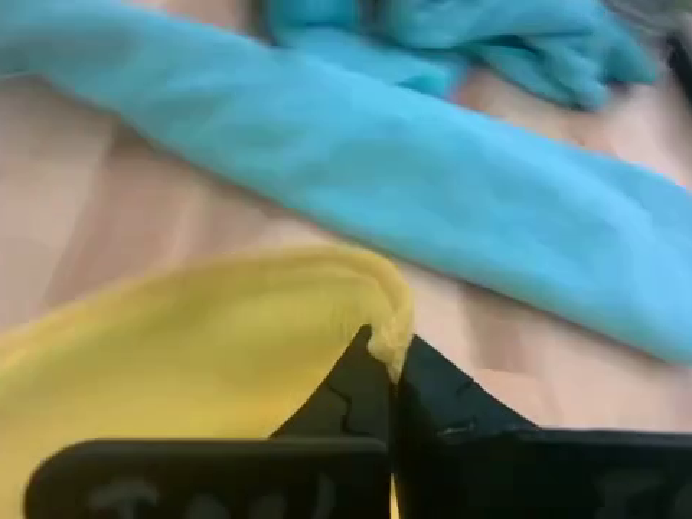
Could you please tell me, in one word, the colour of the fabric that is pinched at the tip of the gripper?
Yellow
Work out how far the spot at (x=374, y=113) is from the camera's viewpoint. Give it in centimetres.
23.0
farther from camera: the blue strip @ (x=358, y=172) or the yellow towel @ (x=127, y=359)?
blue strip
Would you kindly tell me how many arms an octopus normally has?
An octopus normally has eight arms.
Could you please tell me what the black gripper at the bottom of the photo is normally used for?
It is normally used for grasping and holding objects so that they can be picked up or moved.
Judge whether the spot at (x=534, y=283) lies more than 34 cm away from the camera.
no
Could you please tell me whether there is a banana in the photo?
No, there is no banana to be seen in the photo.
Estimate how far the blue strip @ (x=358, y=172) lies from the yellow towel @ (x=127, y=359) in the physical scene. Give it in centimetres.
12.9
